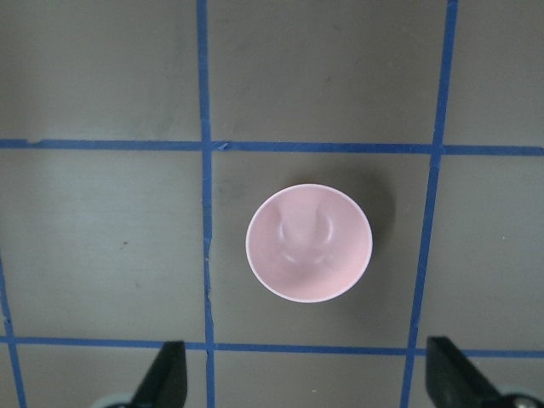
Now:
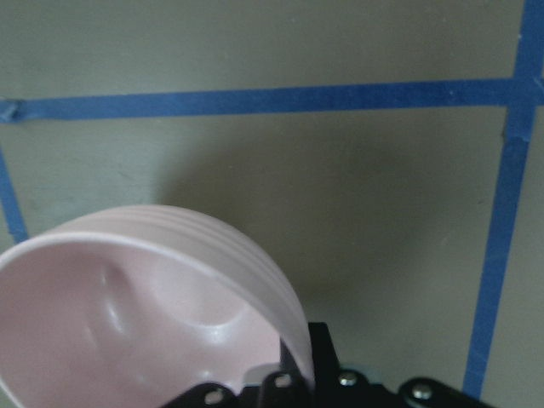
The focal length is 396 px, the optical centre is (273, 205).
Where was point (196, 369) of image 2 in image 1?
[297, 269]
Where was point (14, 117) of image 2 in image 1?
[225, 148]
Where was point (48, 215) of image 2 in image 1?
[227, 195]
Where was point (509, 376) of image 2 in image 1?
[436, 276]
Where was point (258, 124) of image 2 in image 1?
[334, 157]
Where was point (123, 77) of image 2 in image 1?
[280, 134]
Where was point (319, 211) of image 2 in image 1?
[356, 195]
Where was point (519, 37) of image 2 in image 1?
[434, 130]
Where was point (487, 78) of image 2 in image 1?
[423, 144]
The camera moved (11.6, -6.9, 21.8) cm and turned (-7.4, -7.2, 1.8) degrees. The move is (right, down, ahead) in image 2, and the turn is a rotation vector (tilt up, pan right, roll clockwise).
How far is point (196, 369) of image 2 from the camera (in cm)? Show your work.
Match in image 1: (297, 269)
Lens distortion: small
Without the rotation = (297, 269) rotated by (7.4, 7.2, -1.8) degrees = (348, 216)
Disparity in y = 216 − 369 = -153 px
Pixels from centre = 216 − 205 = 11 px
Depth = (focal length × move down − pixels from centre × move ahead) / disparity = (396 × (-6.9) − 11 × 21.8) / (-153) = (-2732.4 − 239.8) / (-153) = -2972.2 / (-153) = 19.4 cm
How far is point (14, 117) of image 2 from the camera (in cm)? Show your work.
Match in image 1: (225, 148)
Lens distortion: small
Without the rotation = (225, 148) rotated by (7.4, 7.2, -1.8) degrees = (272, 96)
Disparity in x = 272 − 14 = 258 px
Pixels from centre = 272 − 273 = -1 px
Depth = (focal length × move right − pixels from centre × move ahead) / disparity = (396 × 11.6 − (-1) × 21.8) / 258 = (4593.6 − (-21.8)) / 258 = 4615.4 / 258 = 17.9 cm
